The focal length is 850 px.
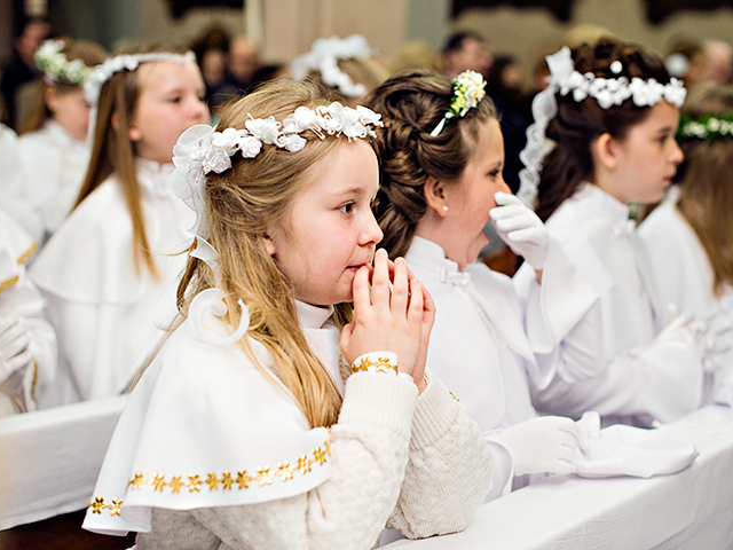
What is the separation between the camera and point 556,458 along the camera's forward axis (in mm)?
2087

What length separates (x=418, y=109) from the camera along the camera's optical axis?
7.52 feet

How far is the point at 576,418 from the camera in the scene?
2.84 metres

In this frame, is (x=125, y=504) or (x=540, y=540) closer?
(x=125, y=504)

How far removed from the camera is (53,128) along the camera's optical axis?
522cm

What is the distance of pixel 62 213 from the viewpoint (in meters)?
4.85

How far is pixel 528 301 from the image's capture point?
2616mm

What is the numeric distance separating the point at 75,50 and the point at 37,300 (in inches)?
112

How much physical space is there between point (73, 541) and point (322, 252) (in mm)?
1240

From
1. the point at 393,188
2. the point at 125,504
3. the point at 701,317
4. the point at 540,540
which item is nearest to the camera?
the point at 125,504

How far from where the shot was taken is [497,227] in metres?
2.34

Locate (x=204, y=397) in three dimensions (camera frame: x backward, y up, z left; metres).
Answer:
(-1.49, -0.22, 0.29)

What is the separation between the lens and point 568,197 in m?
3.23

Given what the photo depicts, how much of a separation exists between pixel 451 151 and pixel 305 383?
885mm

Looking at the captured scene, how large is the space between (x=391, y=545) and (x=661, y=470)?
749 millimetres

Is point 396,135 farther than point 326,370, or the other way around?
point 396,135

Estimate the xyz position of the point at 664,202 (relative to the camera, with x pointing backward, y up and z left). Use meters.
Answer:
(-4.43, 0.38, -1.56)

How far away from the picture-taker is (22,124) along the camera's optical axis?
20.3 ft

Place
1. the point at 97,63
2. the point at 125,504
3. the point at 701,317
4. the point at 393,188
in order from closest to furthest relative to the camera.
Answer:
the point at 125,504 < the point at 393,188 < the point at 701,317 < the point at 97,63

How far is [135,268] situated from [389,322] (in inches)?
73.5

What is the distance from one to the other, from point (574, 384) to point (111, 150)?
2.05 meters

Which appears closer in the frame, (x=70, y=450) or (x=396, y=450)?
(x=396, y=450)

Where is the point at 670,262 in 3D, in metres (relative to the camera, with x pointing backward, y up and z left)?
(-3.65, 0.05, -1.31)
